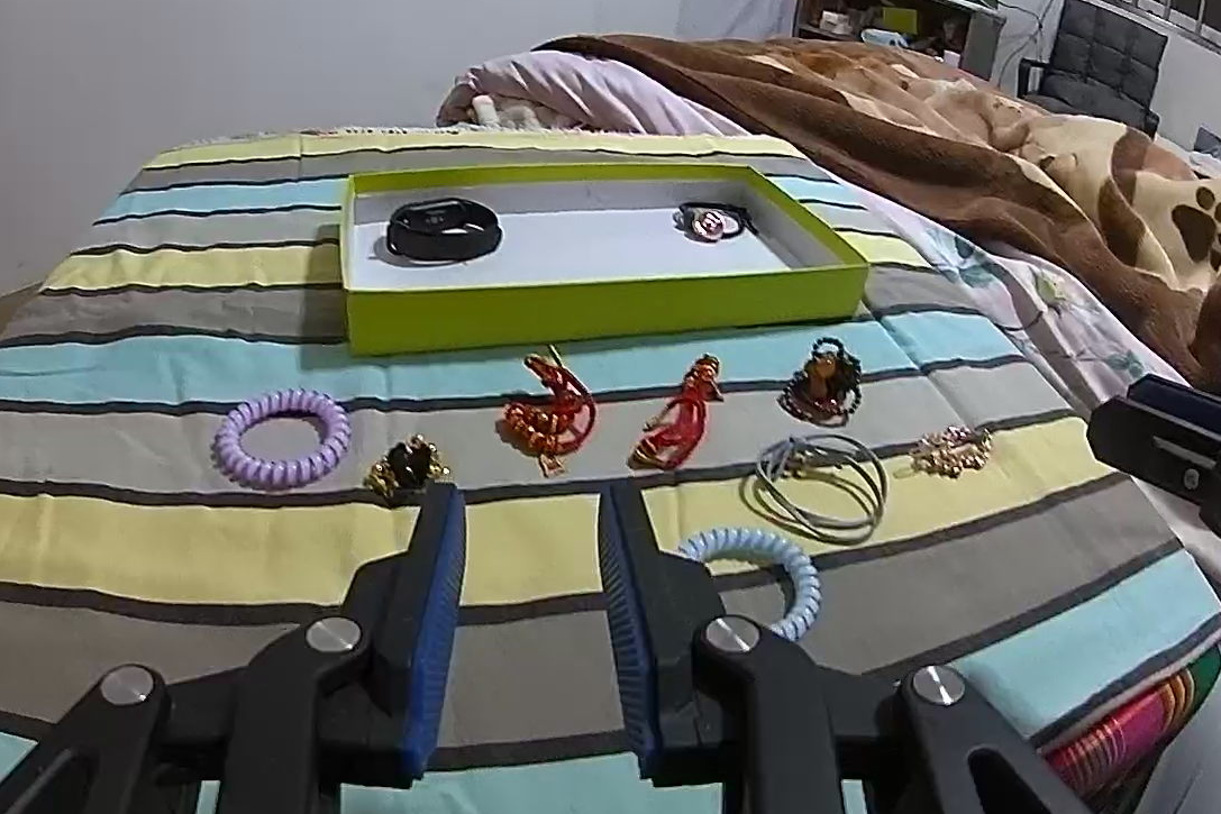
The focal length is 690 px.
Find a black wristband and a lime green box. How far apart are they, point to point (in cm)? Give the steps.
Black wristband: pixel (435, 223), depth: about 41.2 cm
Lime green box: pixel (591, 258), depth: about 40.0 cm
Difference in the image plane: about 9.5 cm
Depth difference = 41.2 - 40.0 = 1.2 cm
Distance = sqrt(difference in the image plane^2 + depth difference^2) = sqrt(9.5^2 + 1.2^2) = 9.6 cm
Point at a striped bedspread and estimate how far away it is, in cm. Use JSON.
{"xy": [66, 532], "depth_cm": 20.5}
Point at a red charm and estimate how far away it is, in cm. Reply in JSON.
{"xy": [672, 436], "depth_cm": 27.0}
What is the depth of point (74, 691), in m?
0.155
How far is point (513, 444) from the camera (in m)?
0.271
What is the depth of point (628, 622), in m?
0.085
